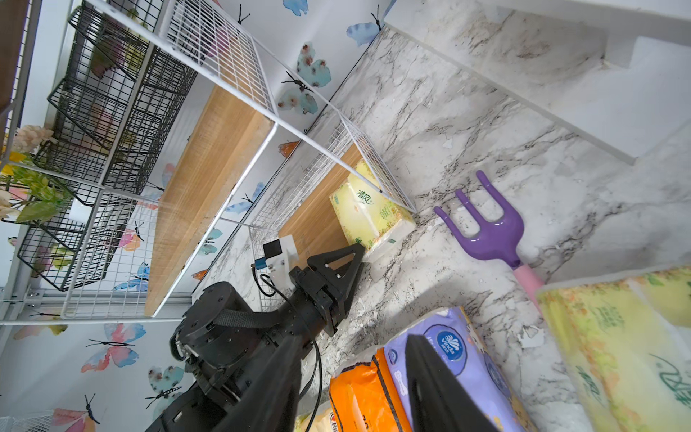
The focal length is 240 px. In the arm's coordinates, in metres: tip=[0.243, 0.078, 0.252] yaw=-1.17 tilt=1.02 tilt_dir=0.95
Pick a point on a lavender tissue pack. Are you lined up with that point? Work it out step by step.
Lavender tissue pack: pixel (445, 326)
Going straight down, the gripper lands at: (490, 324)
Gap right in the picture ≈ -0.030 m
Gap up in the picture ≈ 0.000 m
Picture right, in the arm's axes = (cos(yaw), sin(yaw)) = (cos(-1.17), sin(-1.17)) = (0.390, -0.921)
Picture up, in the arm's axes = (-sin(yaw), cos(yaw)) = (0.921, 0.390)
Move = gap right * picture right + gap up * picture up = -0.030 * (0.390, -0.921) + 0.000 * (0.921, 0.390) = (-0.012, 0.028) m
Goal = tip + move = (0.243, 0.078) + (-0.012, 0.028) = (0.231, 0.106) m
Distance to move = sqrt((-0.012)^2 + 0.028^2) = 0.030 m
Lined up (within 0.02 m)? 0.030 >= 0.02, so no
